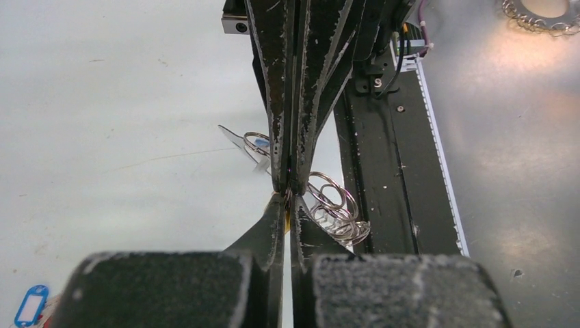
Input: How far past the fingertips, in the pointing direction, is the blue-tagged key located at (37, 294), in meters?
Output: approximately 0.033 meters
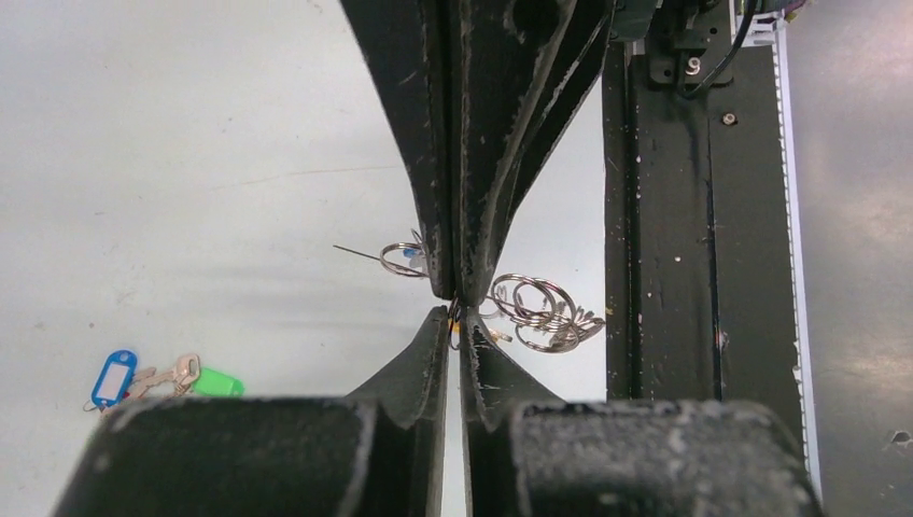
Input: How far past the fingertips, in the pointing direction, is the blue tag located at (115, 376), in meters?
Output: approximately 0.097 meters
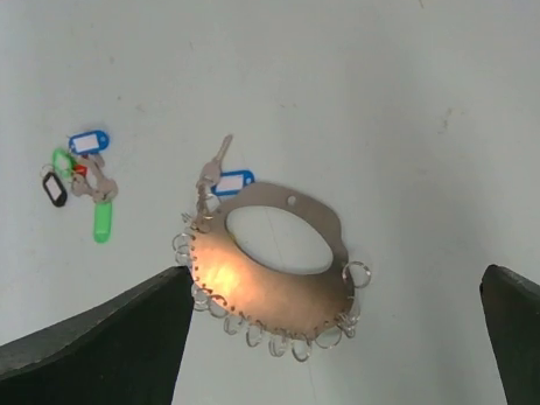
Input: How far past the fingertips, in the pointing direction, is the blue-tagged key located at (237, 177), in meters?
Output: approximately 0.244 meters
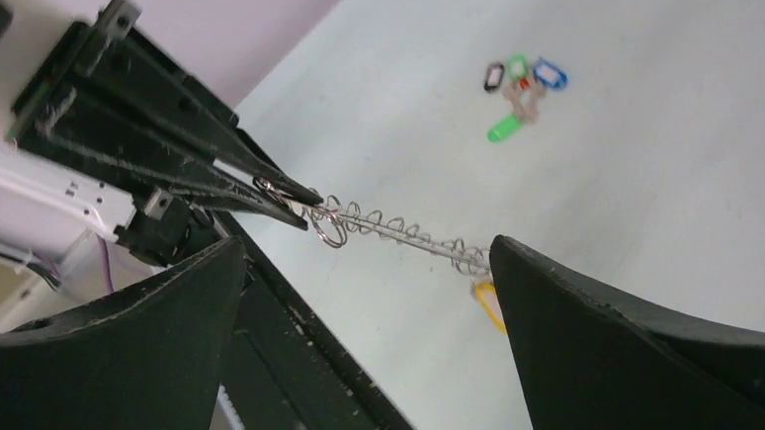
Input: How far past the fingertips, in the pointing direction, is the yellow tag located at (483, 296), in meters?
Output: approximately 0.118 meters
